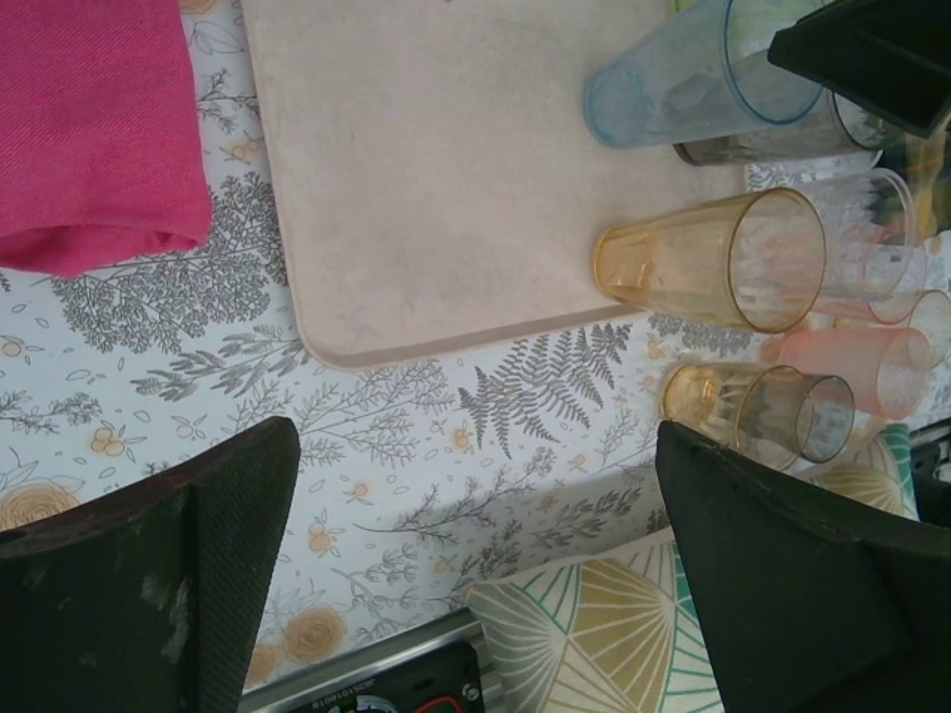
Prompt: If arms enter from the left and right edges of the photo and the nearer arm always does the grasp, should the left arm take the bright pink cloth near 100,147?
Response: Yes.

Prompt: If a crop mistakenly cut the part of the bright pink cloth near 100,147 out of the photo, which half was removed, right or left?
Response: Left.

